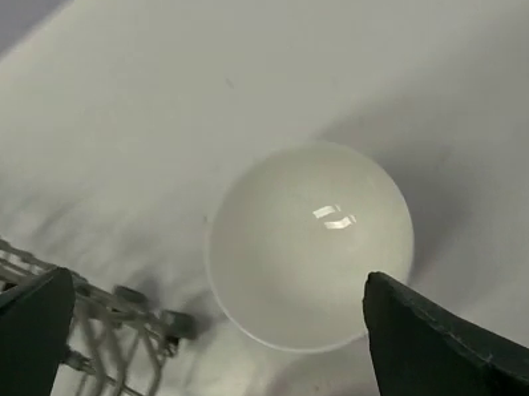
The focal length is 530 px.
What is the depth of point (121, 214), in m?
0.445
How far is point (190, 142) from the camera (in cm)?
43.5
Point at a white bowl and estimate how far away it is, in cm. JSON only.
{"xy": [317, 218], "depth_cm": 32.5}
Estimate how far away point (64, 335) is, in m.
0.143
